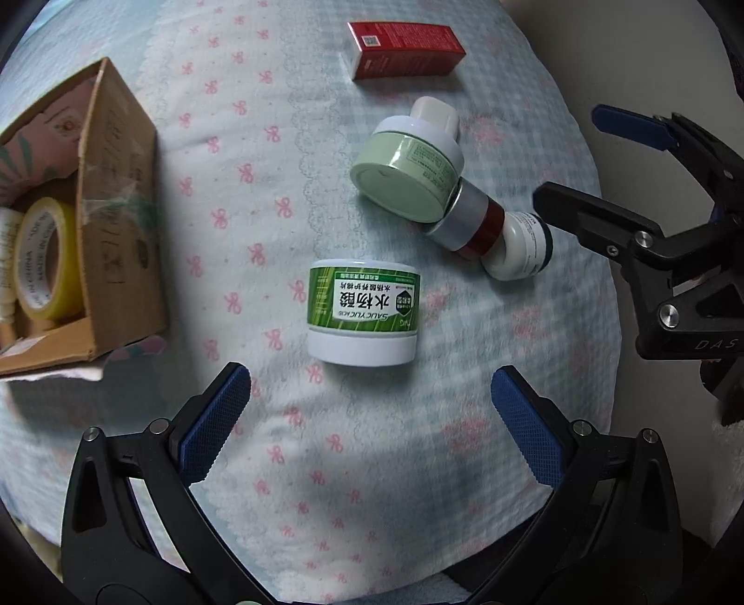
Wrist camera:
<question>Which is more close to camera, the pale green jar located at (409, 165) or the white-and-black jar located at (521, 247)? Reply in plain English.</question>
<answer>Between the white-and-black jar located at (521, 247) and the pale green jar located at (409, 165), the nearer to the camera turns out to be the pale green jar.</answer>
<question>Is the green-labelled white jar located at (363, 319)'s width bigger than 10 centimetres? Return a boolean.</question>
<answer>False</answer>
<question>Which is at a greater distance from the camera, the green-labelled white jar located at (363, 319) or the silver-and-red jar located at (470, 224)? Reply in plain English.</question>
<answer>Ranking the green-labelled white jar located at (363, 319) and the silver-and-red jar located at (470, 224) by depth, the farther comes out as the silver-and-red jar.</answer>
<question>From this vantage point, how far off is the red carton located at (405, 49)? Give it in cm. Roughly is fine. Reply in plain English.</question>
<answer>The red carton located at (405, 49) appears at a camera distance of 18 centimetres.</answer>
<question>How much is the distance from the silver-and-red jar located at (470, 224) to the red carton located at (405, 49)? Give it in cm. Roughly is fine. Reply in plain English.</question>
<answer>The straight-line distance between the silver-and-red jar located at (470, 224) and the red carton located at (405, 49) is 16 centimetres.</answer>
